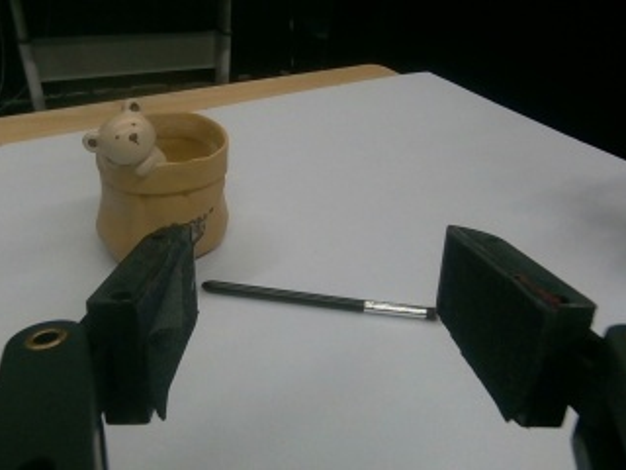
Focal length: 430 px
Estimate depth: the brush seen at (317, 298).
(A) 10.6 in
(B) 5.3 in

A

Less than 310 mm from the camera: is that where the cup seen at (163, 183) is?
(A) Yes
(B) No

A

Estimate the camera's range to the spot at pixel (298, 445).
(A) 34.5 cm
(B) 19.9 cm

B

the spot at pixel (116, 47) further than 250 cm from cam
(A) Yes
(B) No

B

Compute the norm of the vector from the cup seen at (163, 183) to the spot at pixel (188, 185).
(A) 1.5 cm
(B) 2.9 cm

A

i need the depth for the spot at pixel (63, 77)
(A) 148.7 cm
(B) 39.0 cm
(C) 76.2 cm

A

